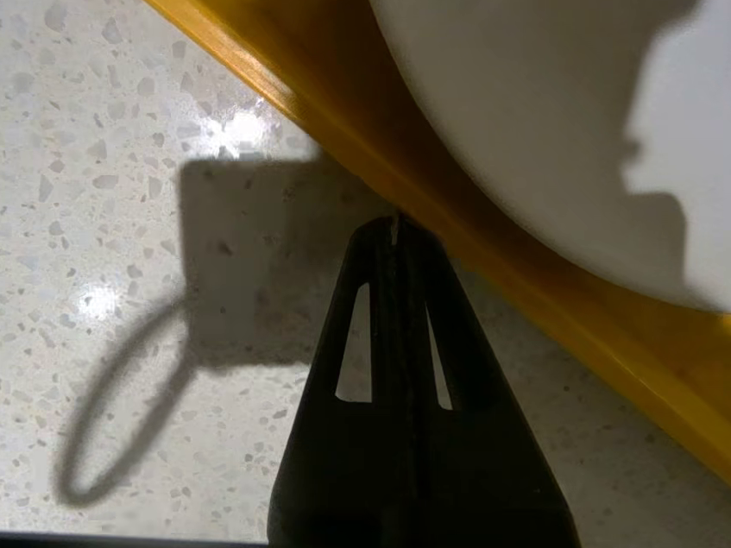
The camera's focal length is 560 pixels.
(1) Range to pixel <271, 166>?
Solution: 132 mm.
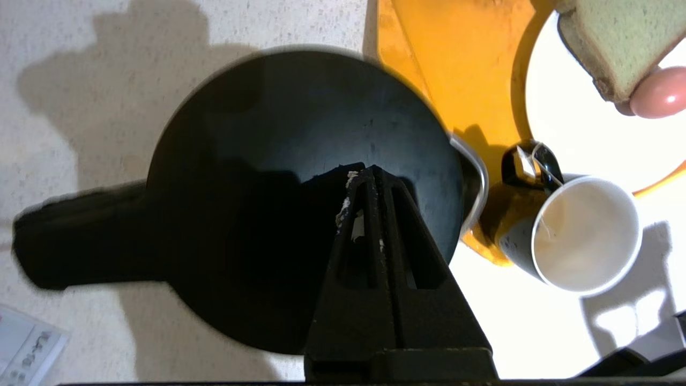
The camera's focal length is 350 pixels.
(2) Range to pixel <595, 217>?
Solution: 277 mm.
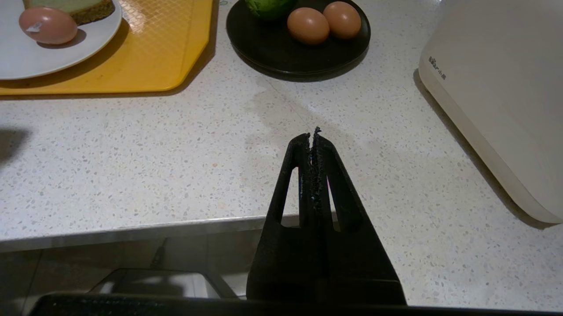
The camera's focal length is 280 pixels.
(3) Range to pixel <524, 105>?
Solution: 255 mm.
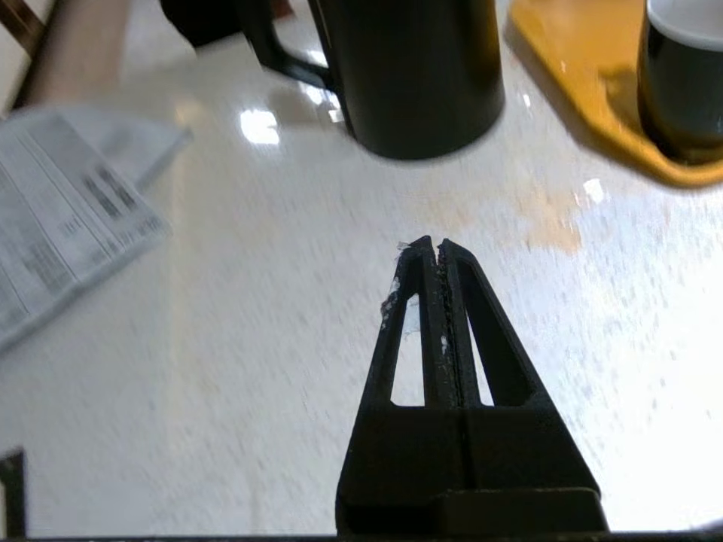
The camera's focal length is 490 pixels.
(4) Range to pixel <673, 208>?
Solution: 311 mm.
